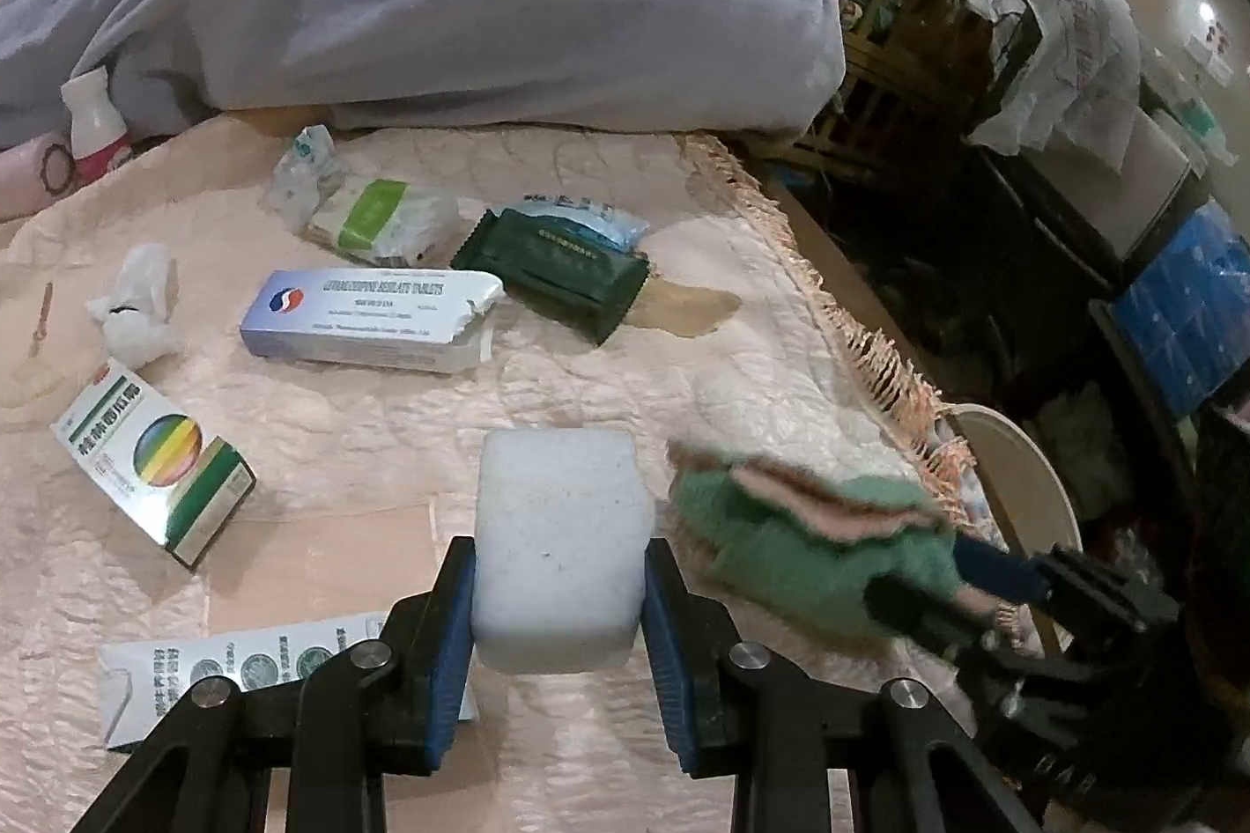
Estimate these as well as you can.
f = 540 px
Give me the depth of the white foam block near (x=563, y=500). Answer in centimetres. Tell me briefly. The camera is separated from the white foam block near (x=563, y=500) by 12.2 cm.
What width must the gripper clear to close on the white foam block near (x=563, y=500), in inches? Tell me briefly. The estimated width of the white foam block near (x=563, y=500) is 1.4 in.
